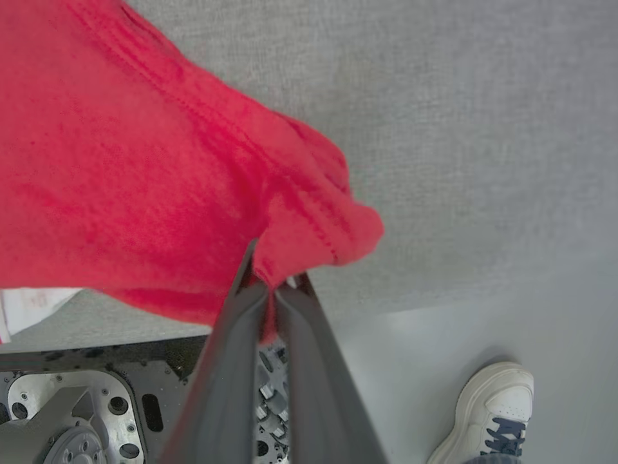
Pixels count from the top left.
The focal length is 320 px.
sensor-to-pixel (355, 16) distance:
0.136 meters
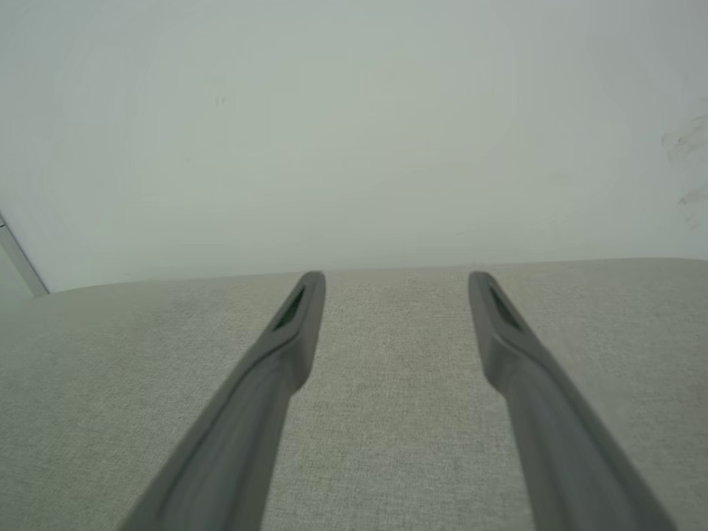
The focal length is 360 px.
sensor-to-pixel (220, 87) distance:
0.621 meters
